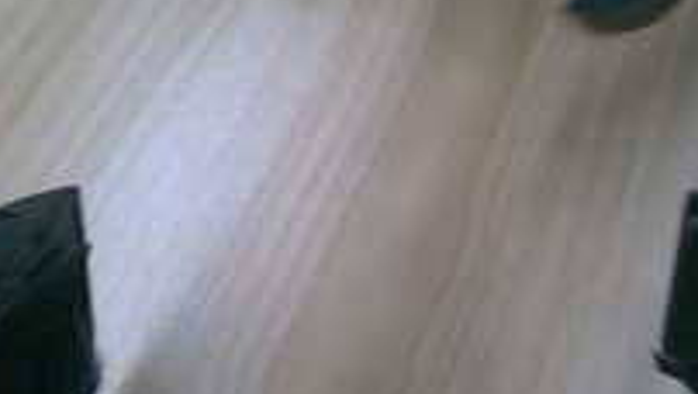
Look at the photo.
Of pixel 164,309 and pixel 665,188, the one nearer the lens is pixel 164,309.
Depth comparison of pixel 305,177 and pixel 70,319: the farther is pixel 305,177.
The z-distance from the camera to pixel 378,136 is 150 millimeters.
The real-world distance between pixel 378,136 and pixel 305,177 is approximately 17 millimeters.
